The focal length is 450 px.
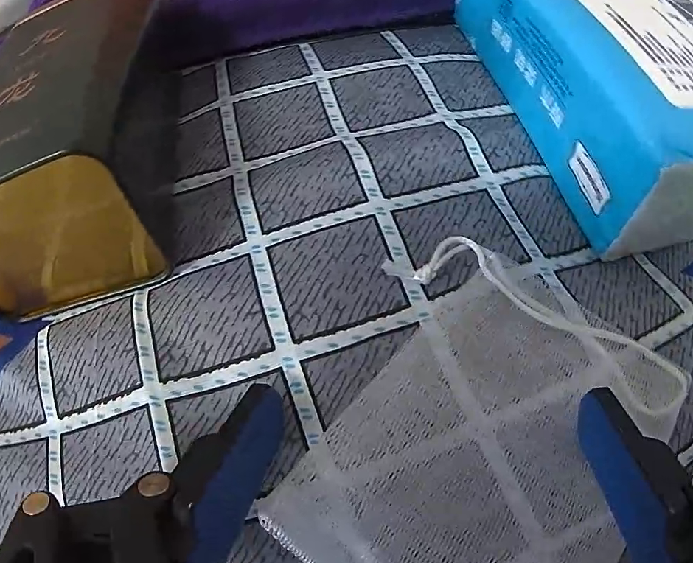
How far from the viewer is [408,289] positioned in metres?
0.14

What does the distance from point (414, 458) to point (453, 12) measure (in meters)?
0.21

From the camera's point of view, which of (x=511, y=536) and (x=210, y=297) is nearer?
(x=511, y=536)

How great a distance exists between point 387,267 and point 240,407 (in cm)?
6.4

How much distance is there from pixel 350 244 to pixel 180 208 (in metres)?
0.06

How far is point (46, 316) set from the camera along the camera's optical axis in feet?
0.45

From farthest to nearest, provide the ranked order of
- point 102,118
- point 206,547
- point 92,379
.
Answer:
point 92,379
point 102,118
point 206,547

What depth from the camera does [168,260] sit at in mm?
138

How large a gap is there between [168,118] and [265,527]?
145mm

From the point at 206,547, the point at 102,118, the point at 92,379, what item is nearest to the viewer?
the point at 206,547

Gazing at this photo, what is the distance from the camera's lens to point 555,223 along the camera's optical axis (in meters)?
0.15

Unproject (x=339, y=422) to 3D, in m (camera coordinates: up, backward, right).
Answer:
(-0.038, -0.118, -0.003)

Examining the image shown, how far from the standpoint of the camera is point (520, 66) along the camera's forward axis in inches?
6.11

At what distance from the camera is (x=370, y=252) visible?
143 mm

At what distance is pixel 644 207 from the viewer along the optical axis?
0.11 m

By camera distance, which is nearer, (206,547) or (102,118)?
(206,547)

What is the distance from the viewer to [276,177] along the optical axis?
0.521 feet

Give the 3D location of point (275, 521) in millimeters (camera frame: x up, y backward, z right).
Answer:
(-61, -105, -21)

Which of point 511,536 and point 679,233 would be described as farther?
point 679,233

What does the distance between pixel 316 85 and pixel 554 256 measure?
121 mm

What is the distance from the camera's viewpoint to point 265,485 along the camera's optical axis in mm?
111

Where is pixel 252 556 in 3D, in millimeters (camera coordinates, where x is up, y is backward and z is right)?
(-70, -100, -27)

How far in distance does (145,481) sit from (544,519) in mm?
97
